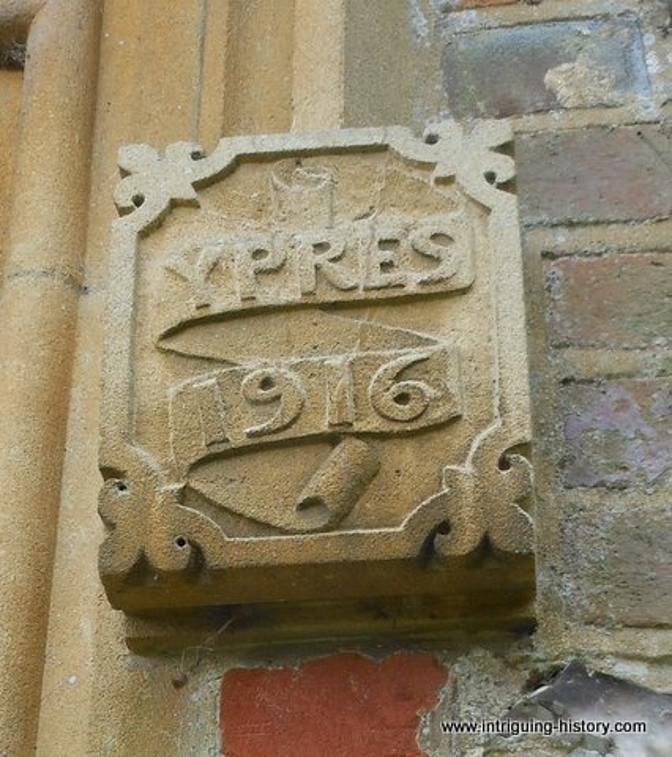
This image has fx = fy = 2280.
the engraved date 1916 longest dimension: 17 centimetres
